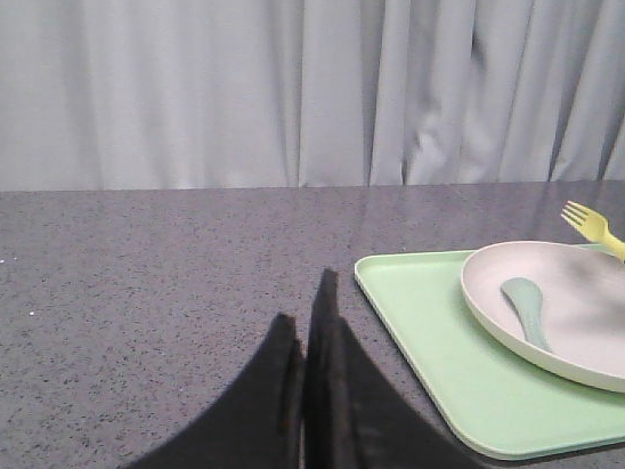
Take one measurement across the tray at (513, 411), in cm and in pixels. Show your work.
Physical size ≈ 26.5 cm
Edges: (354, 268), (607, 444)
Size in the image = √((607 − 354)² + (444 − 268)²) = 308 px
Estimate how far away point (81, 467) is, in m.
0.337
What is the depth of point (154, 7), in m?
0.656
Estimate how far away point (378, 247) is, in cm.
64.4
